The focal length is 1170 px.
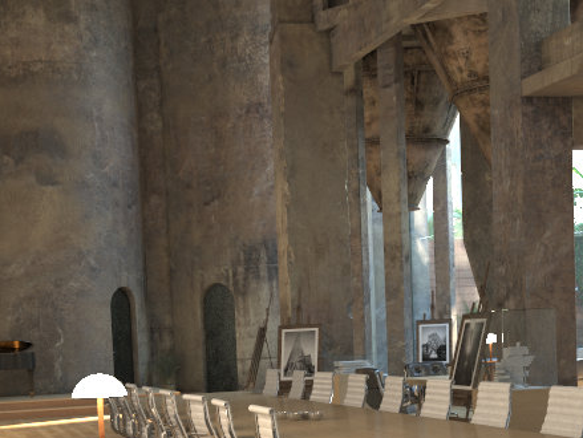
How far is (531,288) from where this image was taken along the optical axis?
1322 centimetres

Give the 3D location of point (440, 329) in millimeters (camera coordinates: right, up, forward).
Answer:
(2897, -2161, 23046)

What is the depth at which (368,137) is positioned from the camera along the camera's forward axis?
2249cm

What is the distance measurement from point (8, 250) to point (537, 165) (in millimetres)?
14423

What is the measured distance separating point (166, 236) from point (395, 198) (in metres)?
9.49

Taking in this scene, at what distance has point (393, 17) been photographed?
17.6 meters

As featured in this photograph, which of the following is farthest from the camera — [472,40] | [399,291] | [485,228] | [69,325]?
[69,325]

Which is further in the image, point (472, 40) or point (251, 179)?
point (251, 179)

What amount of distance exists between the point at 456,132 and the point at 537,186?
43750 millimetres

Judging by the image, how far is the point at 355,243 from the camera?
2117 cm

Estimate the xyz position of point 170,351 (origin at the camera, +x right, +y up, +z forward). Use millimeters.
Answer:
(-2842, -3081, 27463)

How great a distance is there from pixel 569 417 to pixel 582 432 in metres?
0.20

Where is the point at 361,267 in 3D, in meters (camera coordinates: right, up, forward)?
(1.25, -0.87, 21.09)

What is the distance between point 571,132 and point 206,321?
14.6 meters

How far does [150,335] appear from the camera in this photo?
2737 cm

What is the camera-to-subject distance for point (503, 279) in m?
13.7

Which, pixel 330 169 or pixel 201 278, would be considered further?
pixel 201 278

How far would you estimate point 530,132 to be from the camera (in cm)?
1339

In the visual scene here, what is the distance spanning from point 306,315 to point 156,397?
6901 millimetres

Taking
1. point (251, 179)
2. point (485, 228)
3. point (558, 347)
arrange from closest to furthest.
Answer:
point (558, 347), point (485, 228), point (251, 179)

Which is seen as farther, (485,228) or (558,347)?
(485,228)

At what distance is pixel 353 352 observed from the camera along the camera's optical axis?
19892 millimetres

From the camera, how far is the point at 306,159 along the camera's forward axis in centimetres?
1998
